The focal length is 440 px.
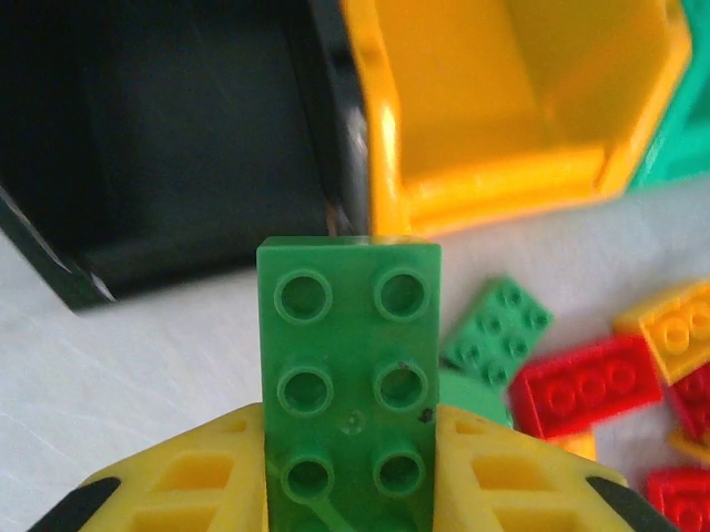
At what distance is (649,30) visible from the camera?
162 millimetres

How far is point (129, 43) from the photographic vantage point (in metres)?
0.209

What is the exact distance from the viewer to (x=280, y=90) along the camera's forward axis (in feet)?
0.703

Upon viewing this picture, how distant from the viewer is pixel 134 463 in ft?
0.217

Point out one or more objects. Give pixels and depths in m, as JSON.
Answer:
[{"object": "yellow-orange bin", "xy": [488, 183], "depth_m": 0.179}, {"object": "bench", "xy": [134, 377], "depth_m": 0.196}, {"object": "green brick", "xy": [351, 333], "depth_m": 0.074}, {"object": "black bin", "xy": [166, 134], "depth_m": 0.206}]

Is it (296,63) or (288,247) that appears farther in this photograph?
(296,63)

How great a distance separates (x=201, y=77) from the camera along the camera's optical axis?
21.1 centimetres

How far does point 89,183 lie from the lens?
184mm

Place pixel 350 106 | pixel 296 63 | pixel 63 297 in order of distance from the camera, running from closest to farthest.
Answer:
pixel 350 106
pixel 63 297
pixel 296 63

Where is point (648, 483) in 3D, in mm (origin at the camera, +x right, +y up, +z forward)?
(145, -105, 208)

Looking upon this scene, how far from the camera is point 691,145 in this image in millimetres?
189

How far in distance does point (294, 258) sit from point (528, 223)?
7.36 inches

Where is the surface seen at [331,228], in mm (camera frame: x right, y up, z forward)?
(-7, 15, 173)

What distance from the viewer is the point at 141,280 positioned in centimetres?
16.9

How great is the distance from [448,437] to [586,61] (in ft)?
0.628

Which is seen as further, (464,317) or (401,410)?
(464,317)

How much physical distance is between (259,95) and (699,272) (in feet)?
0.828

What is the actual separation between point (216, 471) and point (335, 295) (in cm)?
3.4
